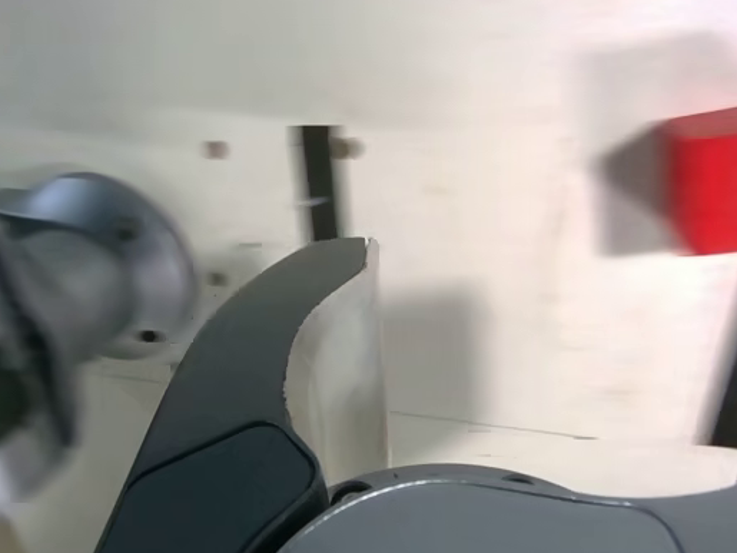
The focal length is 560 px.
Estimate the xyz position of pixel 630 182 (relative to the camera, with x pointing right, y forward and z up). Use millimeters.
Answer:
(104, 222, 37)

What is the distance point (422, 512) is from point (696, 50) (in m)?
0.21

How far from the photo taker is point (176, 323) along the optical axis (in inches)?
11.84

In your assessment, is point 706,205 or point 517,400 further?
point 517,400

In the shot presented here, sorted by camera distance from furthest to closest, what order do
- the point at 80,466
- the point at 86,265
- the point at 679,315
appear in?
1. the point at 80,466
2. the point at 86,265
3. the point at 679,315

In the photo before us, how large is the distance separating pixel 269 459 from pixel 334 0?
20.2cm

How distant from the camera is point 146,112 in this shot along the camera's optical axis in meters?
0.26

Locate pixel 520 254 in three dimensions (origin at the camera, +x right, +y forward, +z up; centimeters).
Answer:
(6.7, 24.6, 1.0)

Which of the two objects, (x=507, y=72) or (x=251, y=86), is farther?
(x=251, y=86)

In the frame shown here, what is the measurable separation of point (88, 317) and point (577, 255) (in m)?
0.22

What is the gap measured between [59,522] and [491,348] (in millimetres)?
372

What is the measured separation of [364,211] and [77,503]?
1.082ft

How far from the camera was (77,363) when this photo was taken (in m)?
0.25

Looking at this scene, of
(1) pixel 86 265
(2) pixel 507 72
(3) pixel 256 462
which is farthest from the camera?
(1) pixel 86 265

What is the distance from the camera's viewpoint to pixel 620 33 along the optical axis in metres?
0.20

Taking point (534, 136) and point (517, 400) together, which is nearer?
point (534, 136)

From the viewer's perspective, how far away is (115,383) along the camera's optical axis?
344 millimetres

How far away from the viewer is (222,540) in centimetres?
6.1

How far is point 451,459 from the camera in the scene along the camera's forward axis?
30.5cm

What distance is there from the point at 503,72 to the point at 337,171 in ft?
0.27

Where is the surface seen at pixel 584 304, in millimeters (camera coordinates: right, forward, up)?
(97, 248, -13)

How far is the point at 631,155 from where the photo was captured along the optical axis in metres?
0.22

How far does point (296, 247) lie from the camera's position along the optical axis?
273 mm
